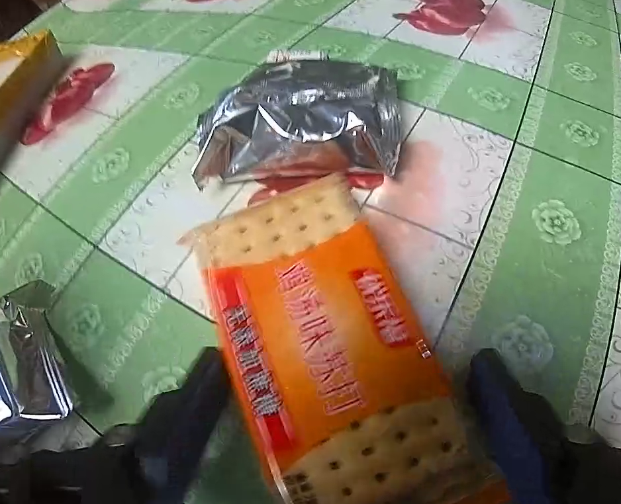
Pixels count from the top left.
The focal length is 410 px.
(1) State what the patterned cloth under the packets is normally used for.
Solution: It is normally used to cover and protect a table.
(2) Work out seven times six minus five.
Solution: Thirty-seven
(3) Give the depth of the orange cracker pack at (357, 374) relative to the camera. (Unit: millimeters)
Solution: Approximately 103mm
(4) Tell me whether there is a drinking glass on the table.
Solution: No, there is no drinking glass in view.
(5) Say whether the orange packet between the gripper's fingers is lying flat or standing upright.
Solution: Lying flat
